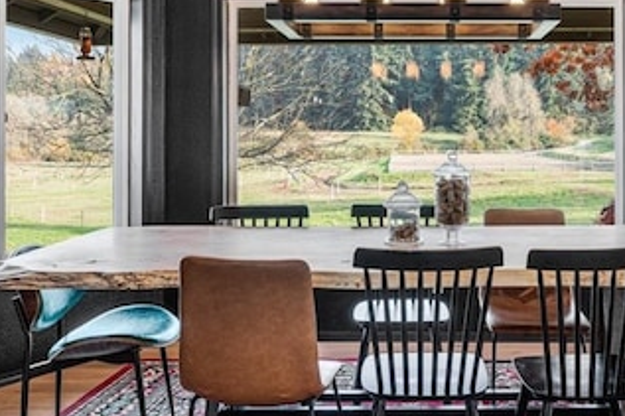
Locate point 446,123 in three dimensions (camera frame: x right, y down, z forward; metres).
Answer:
(0.83, -0.52, 4.96)

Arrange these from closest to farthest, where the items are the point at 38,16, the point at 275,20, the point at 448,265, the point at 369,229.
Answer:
the point at 448,265 < the point at 275,20 < the point at 369,229 < the point at 38,16

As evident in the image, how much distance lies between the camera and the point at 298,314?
2410 millimetres

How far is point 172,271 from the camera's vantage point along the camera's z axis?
2.69m

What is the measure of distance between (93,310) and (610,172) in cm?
305

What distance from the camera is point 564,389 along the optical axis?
2.46 meters

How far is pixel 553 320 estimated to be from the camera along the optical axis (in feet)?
10.6

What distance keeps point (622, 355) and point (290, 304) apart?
100cm

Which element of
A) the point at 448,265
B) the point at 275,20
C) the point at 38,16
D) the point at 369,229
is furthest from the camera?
the point at 38,16

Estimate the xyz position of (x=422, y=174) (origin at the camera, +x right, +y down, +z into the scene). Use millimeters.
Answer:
(685, -208, 4997)

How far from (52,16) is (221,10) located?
910mm

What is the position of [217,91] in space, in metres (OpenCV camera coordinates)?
(-0.55, -0.69, 4.84)

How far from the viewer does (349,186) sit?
5.10 metres

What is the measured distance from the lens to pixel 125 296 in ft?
16.0

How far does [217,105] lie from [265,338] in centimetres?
264

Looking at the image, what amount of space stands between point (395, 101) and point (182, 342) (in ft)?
9.26

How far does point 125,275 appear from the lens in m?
2.66

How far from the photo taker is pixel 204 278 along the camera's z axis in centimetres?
241

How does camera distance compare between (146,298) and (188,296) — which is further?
(146,298)

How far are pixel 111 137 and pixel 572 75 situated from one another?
2752mm

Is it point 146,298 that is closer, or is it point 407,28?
point 407,28

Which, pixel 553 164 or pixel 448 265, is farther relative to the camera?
pixel 553 164

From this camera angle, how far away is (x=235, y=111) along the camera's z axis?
4.95 metres
